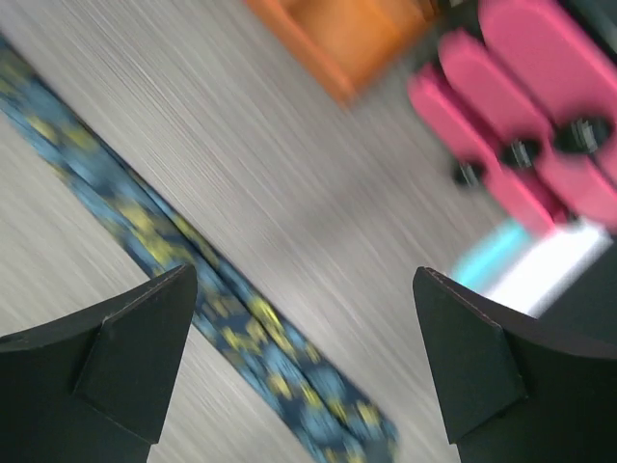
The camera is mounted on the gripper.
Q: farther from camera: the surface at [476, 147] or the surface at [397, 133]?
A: surface at [397, 133]
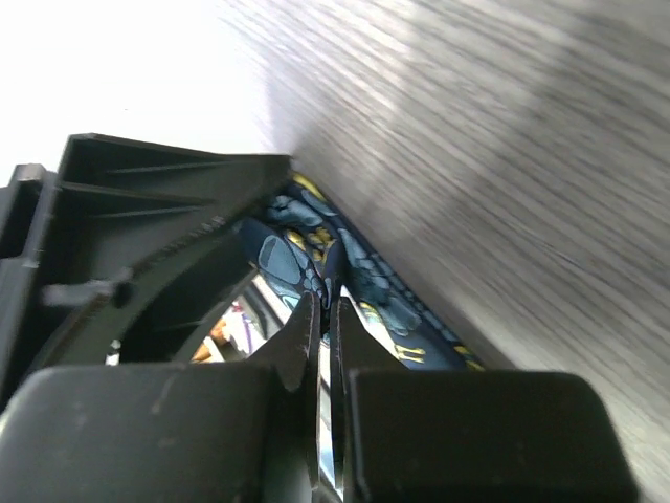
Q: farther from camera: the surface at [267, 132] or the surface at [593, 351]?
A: surface at [267, 132]
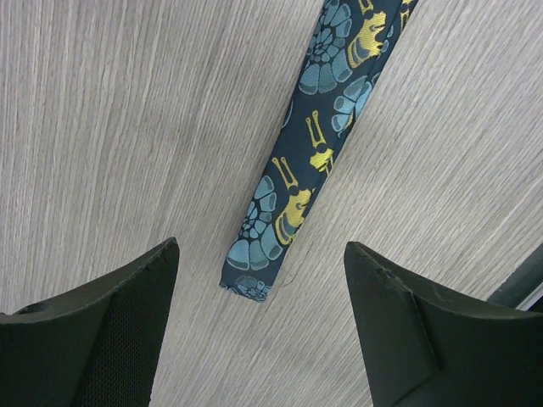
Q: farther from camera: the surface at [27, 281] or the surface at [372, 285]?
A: surface at [27, 281]
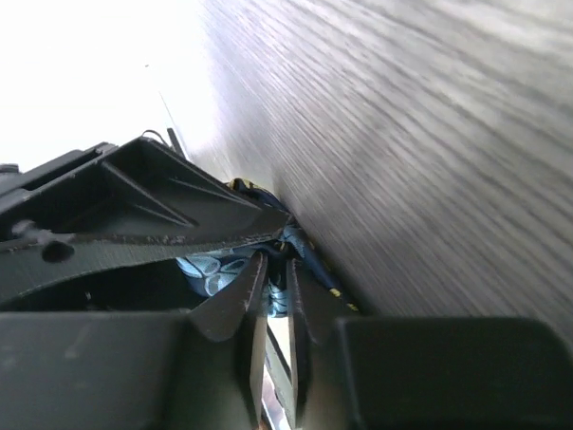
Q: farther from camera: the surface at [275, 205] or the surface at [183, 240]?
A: surface at [275, 205]
